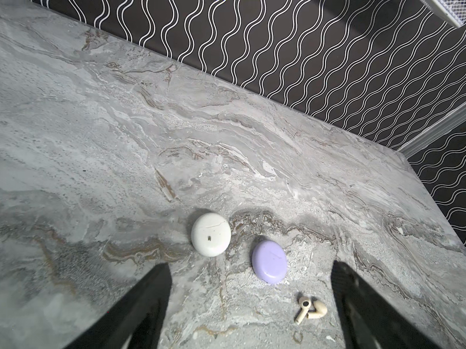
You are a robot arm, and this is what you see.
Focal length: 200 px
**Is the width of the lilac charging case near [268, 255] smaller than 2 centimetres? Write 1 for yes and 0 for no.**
0

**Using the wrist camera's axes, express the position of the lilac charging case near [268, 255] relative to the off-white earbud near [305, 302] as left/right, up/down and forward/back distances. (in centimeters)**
left: 4.8 centimetres, up: 5.8 centimetres and forward: 0.0 centimetres

